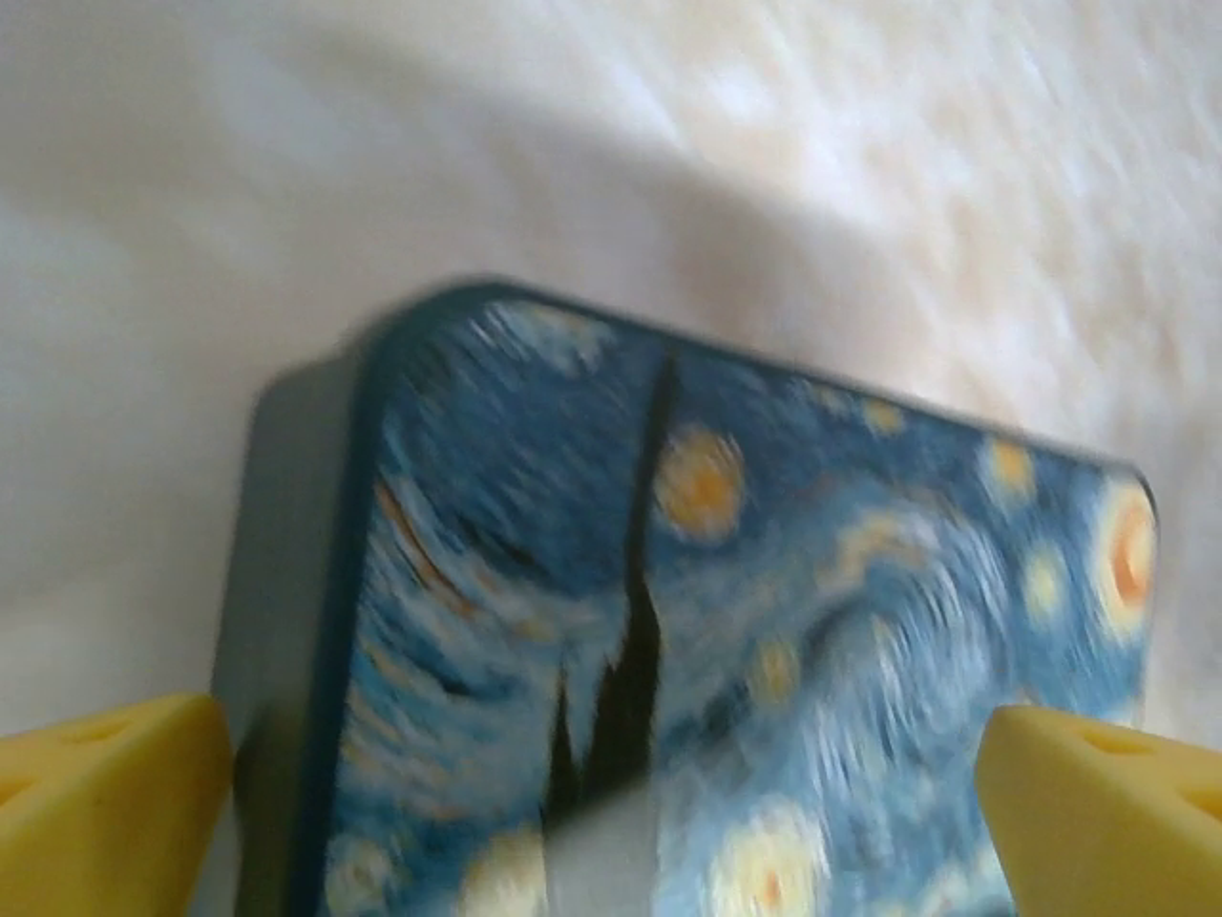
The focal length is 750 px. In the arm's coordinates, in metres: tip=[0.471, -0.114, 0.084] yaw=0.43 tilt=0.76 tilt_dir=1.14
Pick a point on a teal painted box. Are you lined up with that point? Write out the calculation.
Teal painted box: pixel (621, 619)
Going straight down, the gripper lands at: (604, 739)
Offset right in the picture ≈ -0.004 m
Offset up in the picture ≈ 0.016 m
Picture right, in the arm's axes = (cos(yaw), sin(yaw)) = (cos(0.43), sin(0.43)) = (0.909, 0.417)
Picture up, in the arm's axes = (-sin(yaw), cos(yaw)) = (-0.417, 0.909)
Move = offset right * picture right + offset up * picture up = -0.004 * (0.909, 0.417) + 0.016 * (-0.417, 0.909) = (-0.010, 0.013) m
Goal = tip + move = (0.471, -0.114) + (-0.010, 0.013) = (0.461, -0.101) m
Length of the move = sqrt((-0.010)^2 + 0.013^2) = 0.016 m
Lined up (within 0.02 m)? 0.016 < 0.02, so yes
